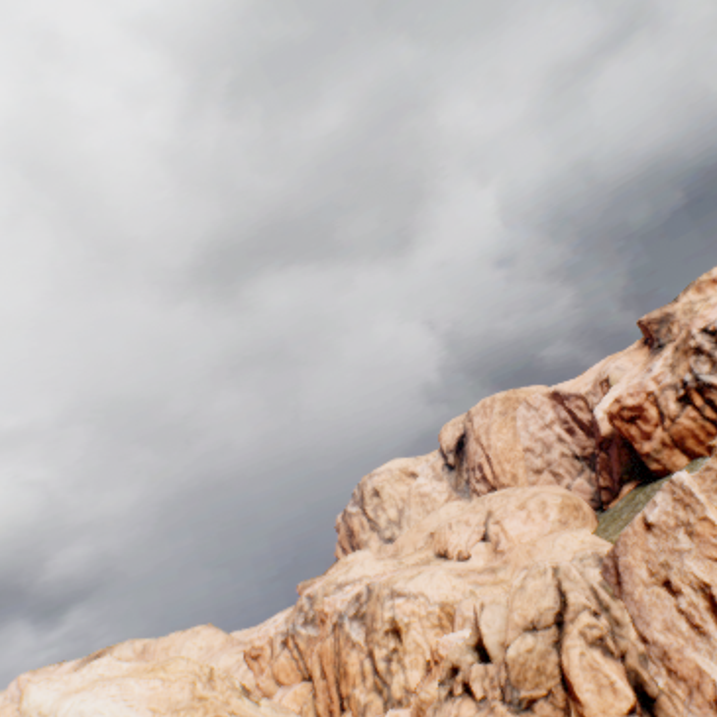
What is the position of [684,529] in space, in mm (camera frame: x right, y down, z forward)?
(12356, 6417, 22587)

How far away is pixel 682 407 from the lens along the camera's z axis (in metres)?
72.4

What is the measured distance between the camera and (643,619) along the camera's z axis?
23045mm

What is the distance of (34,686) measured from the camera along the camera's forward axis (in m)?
60.3

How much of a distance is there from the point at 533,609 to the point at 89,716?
44.2 meters

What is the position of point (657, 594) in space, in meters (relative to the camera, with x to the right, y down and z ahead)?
(11.32, 8.83, 22.84)

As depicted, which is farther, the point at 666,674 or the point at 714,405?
the point at 714,405

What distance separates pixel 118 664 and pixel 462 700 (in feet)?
148

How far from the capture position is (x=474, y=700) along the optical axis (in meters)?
25.5

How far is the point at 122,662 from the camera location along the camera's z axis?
6120 centimetres

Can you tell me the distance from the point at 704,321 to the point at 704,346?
3778 mm

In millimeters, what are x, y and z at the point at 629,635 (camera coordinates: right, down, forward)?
(10325, 10390, 23124)

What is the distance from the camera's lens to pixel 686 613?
21.7 meters

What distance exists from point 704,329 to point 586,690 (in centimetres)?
6202

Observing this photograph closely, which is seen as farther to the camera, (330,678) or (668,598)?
(330,678)

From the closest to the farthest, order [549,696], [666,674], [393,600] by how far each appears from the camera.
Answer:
1. [666,674]
2. [549,696]
3. [393,600]

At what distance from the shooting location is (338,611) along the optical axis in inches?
3076

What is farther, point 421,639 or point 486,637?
point 421,639

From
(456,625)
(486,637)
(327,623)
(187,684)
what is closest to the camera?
(486,637)

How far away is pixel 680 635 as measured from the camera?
21.8 m

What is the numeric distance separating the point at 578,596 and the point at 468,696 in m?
6.54

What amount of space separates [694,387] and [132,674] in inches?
2525

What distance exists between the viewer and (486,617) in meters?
27.9
